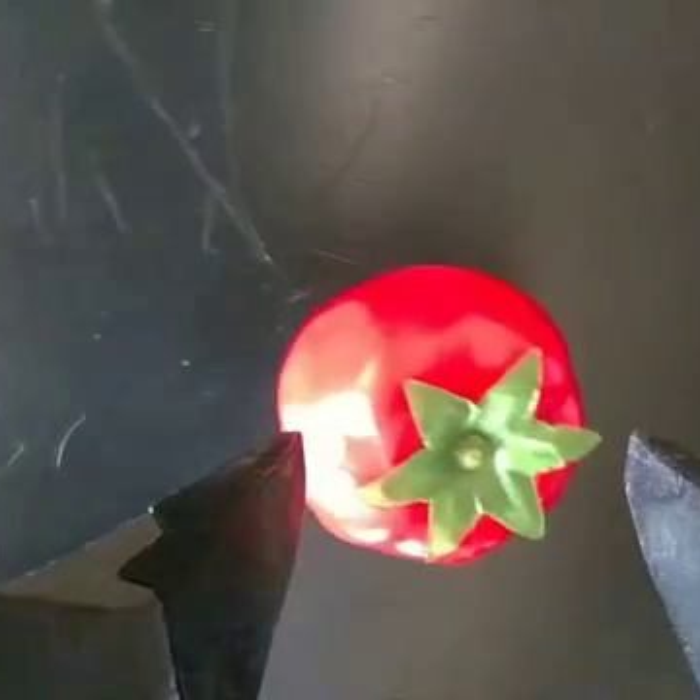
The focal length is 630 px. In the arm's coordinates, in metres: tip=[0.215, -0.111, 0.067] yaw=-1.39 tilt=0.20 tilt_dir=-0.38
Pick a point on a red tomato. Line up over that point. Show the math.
Red tomato: at (426, 380)
Going straight down, the gripper lands at: (469, 456)
Gap right in the picture ≈ -0.008 m
Gap up in the picture ≈ 0.014 m
Picture right, in the arm's axes = (cos(yaw), sin(yaw)) = (cos(-1.39), sin(-1.39)) = (0.180, -0.984)
Picture up, in the arm's axes = (-sin(yaw), cos(yaw)) = (0.984, 0.180)
Move = gap right * picture right + gap up * picture up = -0.008 * (0.180, -0.984) + 0.014 * (0.984, 0.180) = (0.012, 0.010) m
Target = tip + move = (0.215, -0.111) + (0.012, 0.010) = (0.227, -0.101) m
Length of the move = sqrt(0.012^2 + 0.010^2) = 0.016 m
Lined up to begin with (within 0.02 m)? 0.016 < 0.02, so yes
